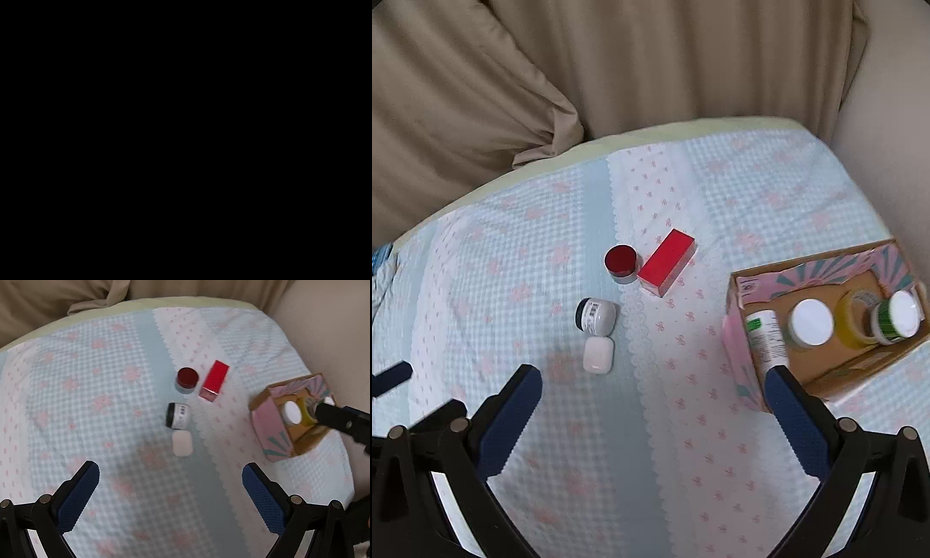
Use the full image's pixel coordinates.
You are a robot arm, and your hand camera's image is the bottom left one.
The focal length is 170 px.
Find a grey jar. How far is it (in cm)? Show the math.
Position in the image: (177, 420)
Edges: (175, 429), (179, 403)
Span in pixels = sqrt((179 - 175)**2 + (429 - 403)**2) = 26 px
Actual span ~ 5.4 cm
Distance from the camera = focal length * actual span / span in pixels = 170 * 5.4 / 26 = 35.3 cm
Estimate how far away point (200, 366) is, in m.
0.439
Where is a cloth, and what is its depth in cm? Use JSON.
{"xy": [88, 411], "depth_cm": 35.3}
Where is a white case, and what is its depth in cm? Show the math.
Position in the image: (183, 443)
Edges: (181, 430), (183, 456)
Span in pixels = sqrt((183 - 181)**2 + (456 - 430)**2) = 26 px
Actual span ~ 5.7 cm
Distance from the camera = focal length * actual span / span in pixels = 170 * 5.7 / 26 = 37.3 cm
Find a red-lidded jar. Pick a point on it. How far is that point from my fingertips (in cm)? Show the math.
Where the fingertips would meet: at (170, 462), depth ~ 13.1 cm
Red-lidded jar: at (188, 380), depth ~ 38.7 cm
Forward = object depth - fingertip depth = 38.7 - 13.1 = 25.6 cm
Right of the fingertips ~ 4.0 cm
Down from the fingertips ~ -12.3 cm
Straight-line distance = sqrt(forward**2 + right**2 + down**2) = sqrt(25.6**2 + 4.0**2 + (-12.3)**2) = 28.7 cm
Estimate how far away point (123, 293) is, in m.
0.487
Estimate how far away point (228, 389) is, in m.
0.423
